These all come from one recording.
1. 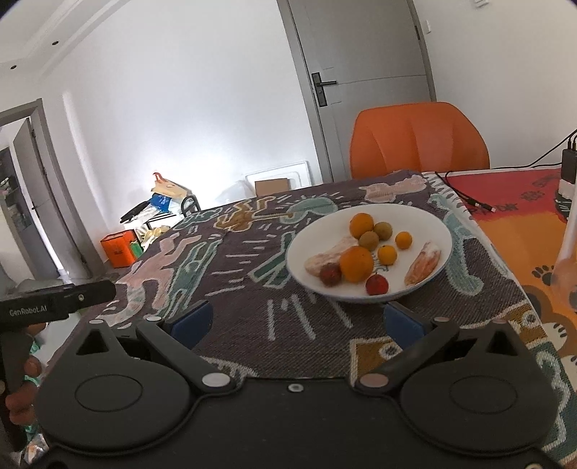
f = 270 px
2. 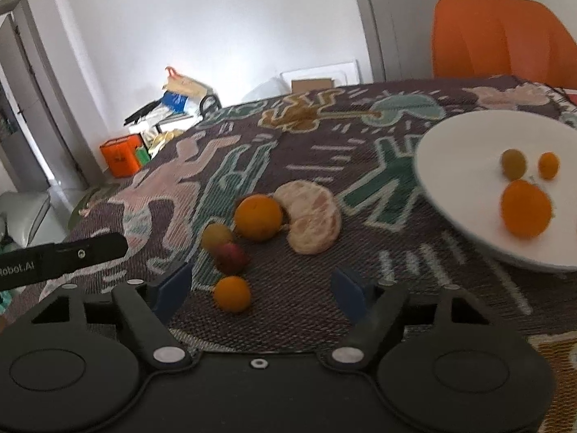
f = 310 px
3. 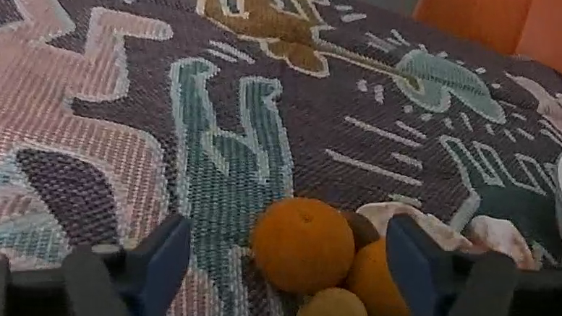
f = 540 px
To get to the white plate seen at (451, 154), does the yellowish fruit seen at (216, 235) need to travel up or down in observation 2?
Up.
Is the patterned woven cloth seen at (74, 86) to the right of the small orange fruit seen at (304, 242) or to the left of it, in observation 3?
Left.
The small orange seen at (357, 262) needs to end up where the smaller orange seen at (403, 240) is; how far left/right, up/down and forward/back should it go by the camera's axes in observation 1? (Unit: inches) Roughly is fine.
Right: 3 inches / up: 1 inch / forward: 1 inch.
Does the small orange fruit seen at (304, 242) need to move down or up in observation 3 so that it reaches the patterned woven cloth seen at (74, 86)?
Up.
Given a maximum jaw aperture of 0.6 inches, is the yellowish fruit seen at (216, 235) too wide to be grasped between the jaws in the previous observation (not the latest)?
Yes.
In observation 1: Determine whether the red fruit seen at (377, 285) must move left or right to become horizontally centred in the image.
Left.
